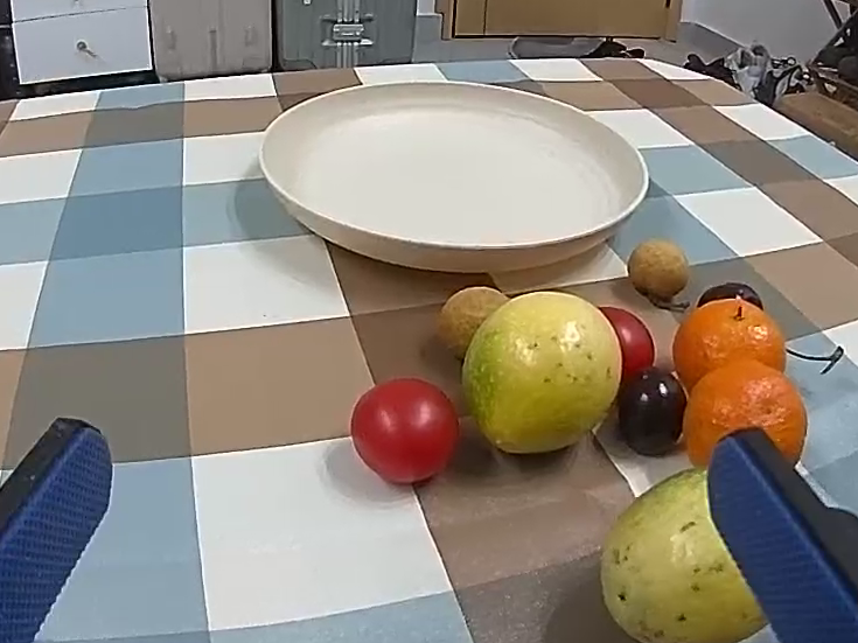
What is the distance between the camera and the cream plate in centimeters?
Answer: 46.8 centimetres
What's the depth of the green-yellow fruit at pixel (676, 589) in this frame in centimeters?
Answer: 16.7 centimetres
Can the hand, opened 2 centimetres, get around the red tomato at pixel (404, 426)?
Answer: no
